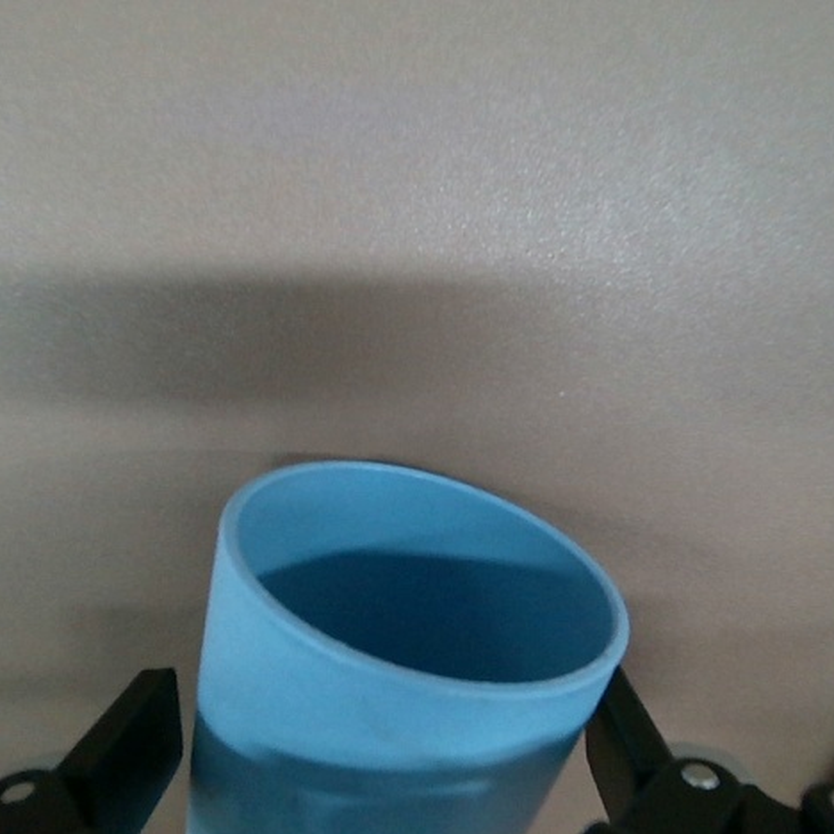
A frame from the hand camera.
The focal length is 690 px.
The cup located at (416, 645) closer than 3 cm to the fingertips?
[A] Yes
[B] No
[A]
